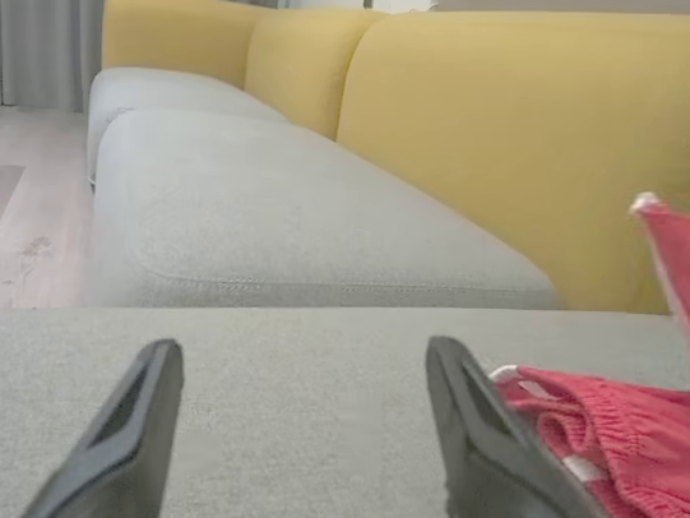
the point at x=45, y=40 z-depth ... 332cm
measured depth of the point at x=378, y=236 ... 77cm
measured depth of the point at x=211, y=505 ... 25cm
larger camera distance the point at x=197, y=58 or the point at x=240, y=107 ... the point at x=197, y=58
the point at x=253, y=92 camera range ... 260cm
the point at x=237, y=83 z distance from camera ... 280cm
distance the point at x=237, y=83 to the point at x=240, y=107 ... 108cm
